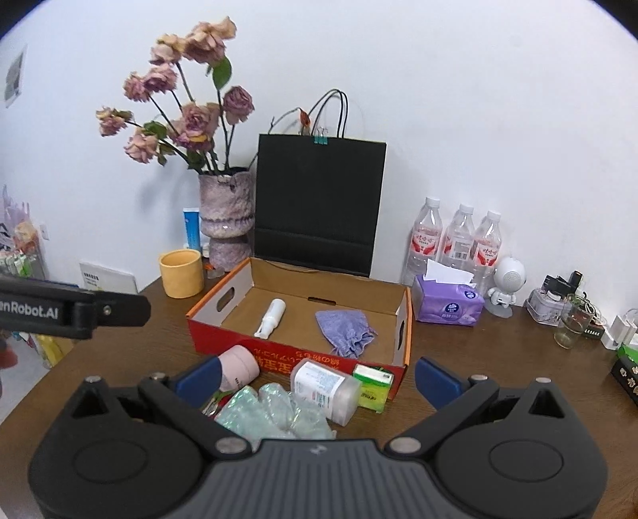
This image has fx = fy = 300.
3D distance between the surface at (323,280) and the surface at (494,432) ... 0.544 metres
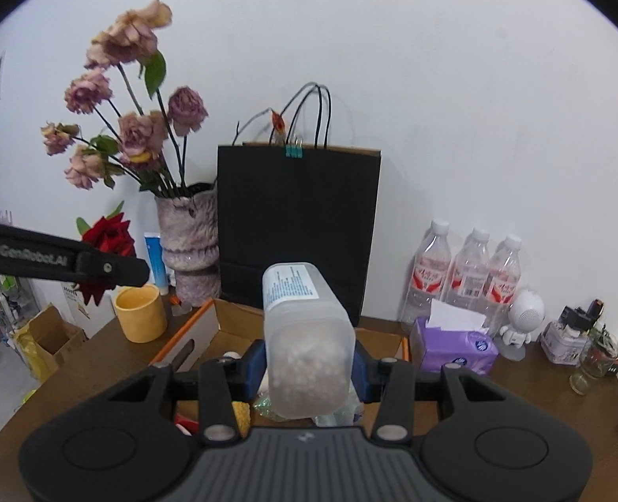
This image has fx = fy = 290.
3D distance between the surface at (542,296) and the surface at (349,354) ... 0.601 metres
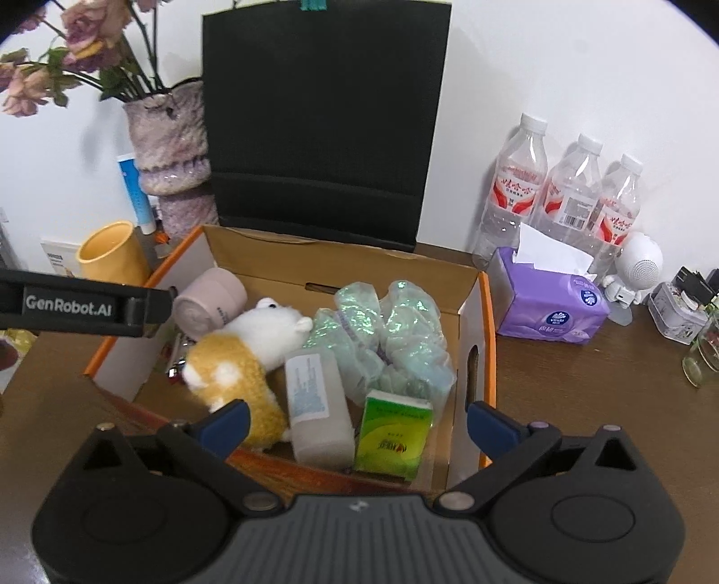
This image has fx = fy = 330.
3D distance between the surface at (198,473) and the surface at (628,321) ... 0.565 metres
